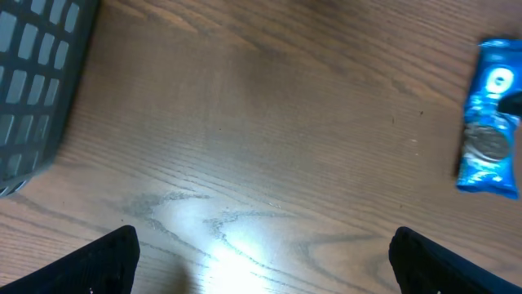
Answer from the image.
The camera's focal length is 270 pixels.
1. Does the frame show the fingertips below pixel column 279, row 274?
no
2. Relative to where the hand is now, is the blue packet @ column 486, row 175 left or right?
right
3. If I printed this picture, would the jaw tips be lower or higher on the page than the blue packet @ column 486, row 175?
lower
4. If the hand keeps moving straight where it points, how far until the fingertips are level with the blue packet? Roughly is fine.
211 millimetres
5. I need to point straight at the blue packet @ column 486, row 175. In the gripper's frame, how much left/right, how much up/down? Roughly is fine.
right: 282 millimetres / down: 105 millimetres
